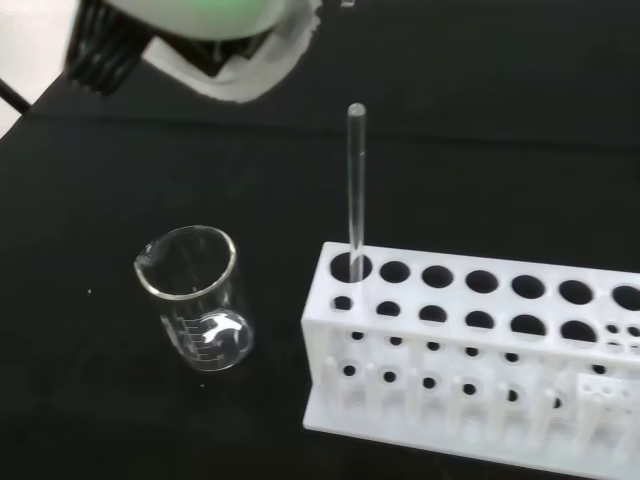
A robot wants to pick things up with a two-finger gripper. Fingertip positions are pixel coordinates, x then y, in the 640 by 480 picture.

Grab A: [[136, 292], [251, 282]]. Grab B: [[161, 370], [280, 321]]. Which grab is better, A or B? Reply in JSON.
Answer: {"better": "A", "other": "misses"}

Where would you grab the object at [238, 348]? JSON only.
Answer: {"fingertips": [[135, 310], [255, 265]]}

